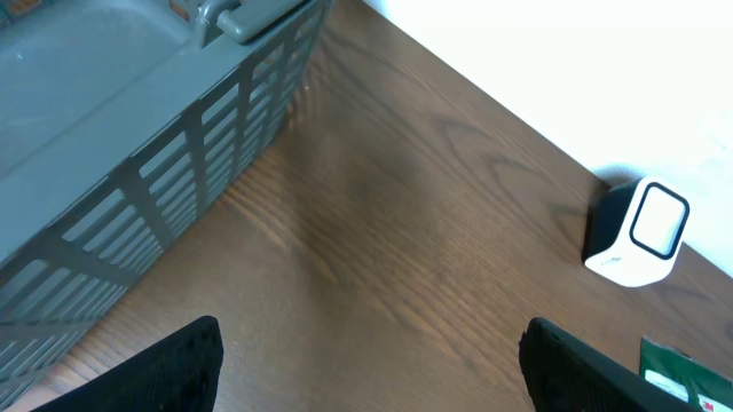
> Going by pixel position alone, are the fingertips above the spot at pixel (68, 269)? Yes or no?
No.
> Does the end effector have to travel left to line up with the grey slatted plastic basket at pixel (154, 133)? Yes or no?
Yes.
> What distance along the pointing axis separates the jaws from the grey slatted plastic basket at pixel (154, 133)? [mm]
40 millimeters.
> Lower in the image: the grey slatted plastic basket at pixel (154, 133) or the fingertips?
The fingertips.
